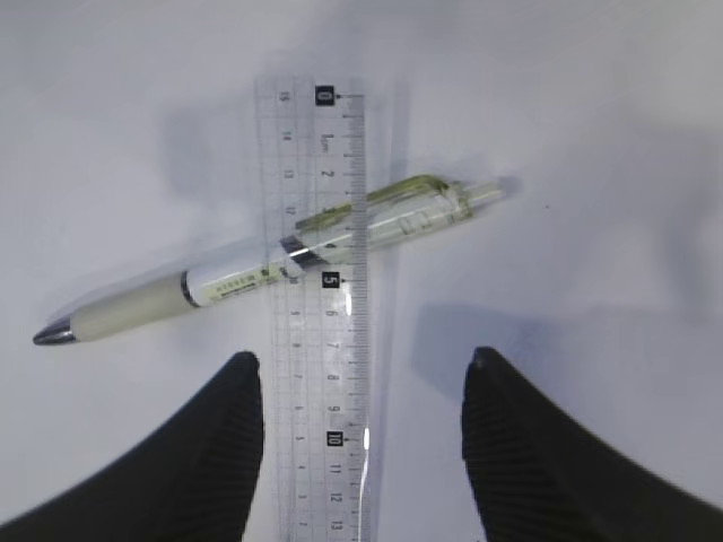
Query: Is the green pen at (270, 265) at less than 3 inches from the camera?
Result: No
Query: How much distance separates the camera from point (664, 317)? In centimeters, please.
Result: Maybe 15.8 centimeters.
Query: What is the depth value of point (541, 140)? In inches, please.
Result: 6.1 inches, roughly.
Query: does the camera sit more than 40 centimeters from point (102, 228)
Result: No
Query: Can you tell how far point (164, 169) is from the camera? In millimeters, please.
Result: 169 millimeters, roughly.
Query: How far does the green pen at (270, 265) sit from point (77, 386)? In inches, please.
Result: Roughly 3.2 inches in a straight line.
